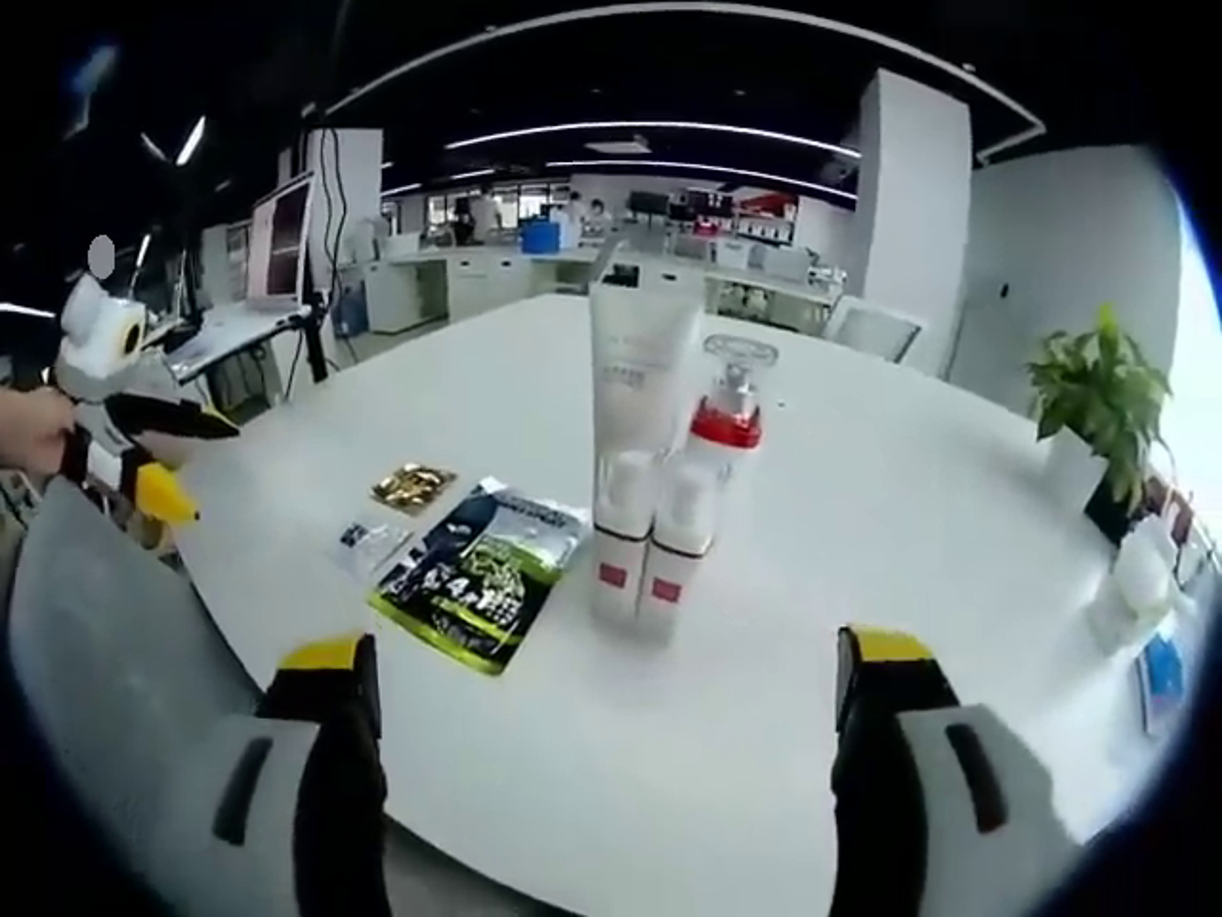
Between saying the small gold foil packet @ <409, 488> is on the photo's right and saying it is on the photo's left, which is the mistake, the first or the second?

the first

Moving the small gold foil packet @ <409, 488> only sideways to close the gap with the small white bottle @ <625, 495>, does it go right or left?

right

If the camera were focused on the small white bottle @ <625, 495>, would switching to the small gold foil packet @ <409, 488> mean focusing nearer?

no

